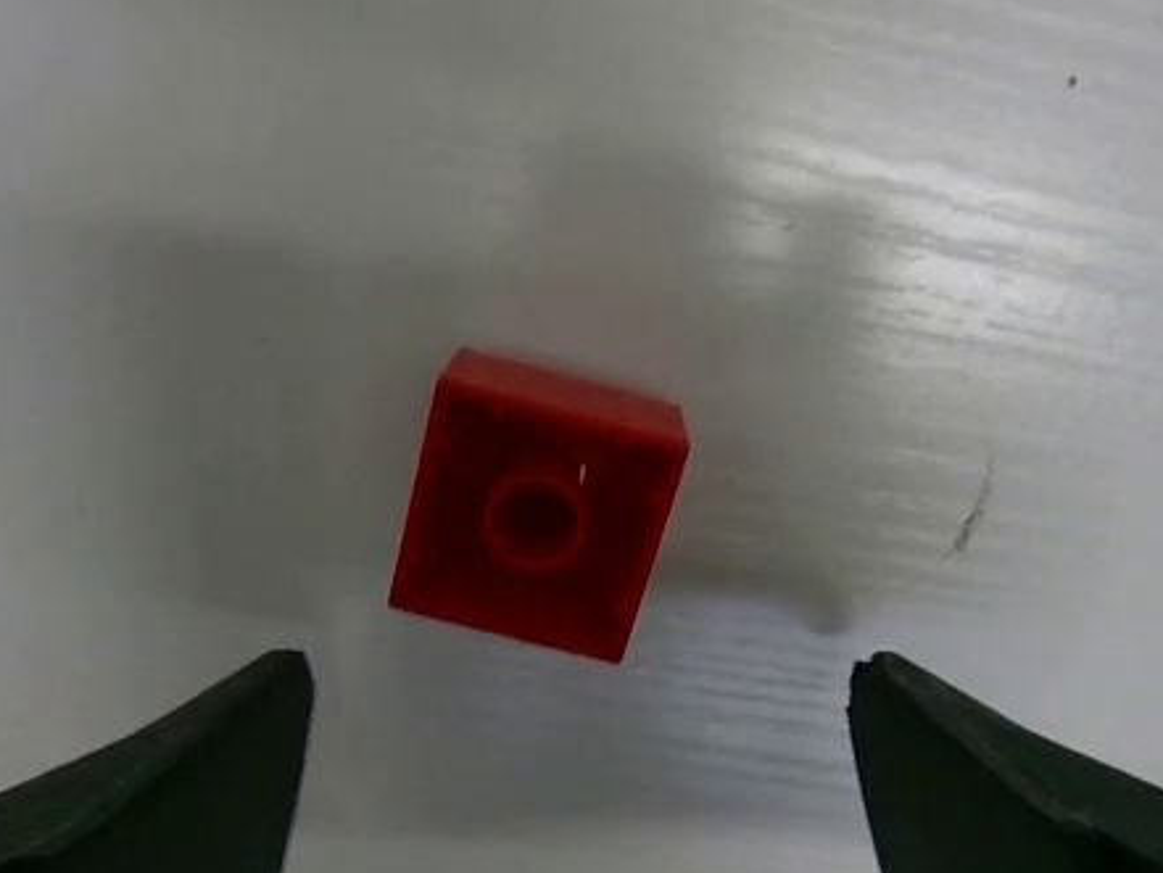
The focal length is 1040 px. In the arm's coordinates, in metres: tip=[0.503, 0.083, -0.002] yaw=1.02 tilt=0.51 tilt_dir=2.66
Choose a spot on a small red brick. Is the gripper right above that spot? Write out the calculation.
Small red brick: at (536, 507)
Going straight down, the gripper lands at: (580, 635)
Error right in the picture ≈ -0.005 m
Error up in the picture ≈ 0.027 m
Picture right, in the arm's axes = (cos(yaw), sin(yaw)) = (cos(1.02), sin(1.02)) = (0.523, 0.852)
Picture up, in the arm's axes = (-sin(yaw), cos(yaw)) = (-0.852, 0.523)
Move = error right × picture right + error up × picture up = -0.005 × (0.523, 0.852) + 0.027 × (-0.852, 0.523) = (-0.026, 0.010) m
Goal = tip + move = (0.503, 0.083) + (-0.026, 0.010) = (0.477, 0.093) m
Distance to move = √((-0.026)² + 0.010²) = 0.028 m
Lined up (within 0.02 m)? 0.028 ≥ 0.02, so no
